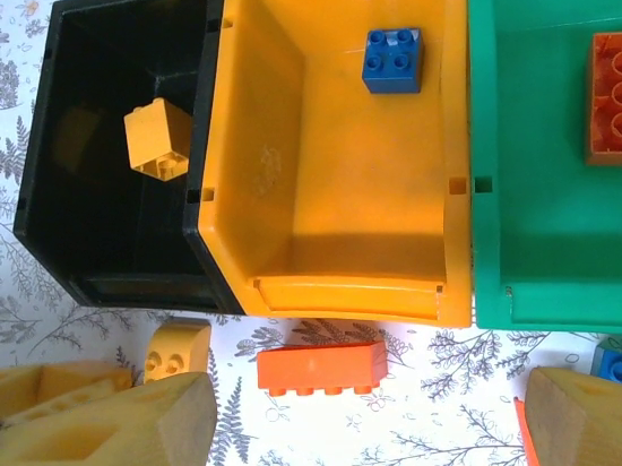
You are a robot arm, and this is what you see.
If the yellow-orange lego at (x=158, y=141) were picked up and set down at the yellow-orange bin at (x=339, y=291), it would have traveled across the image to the right.
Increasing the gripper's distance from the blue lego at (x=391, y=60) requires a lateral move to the left.
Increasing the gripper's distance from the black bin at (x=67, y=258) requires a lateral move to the right.
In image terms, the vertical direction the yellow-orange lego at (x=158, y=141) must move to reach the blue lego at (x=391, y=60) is up.
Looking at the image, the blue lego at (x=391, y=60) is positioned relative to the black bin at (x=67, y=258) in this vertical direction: up.
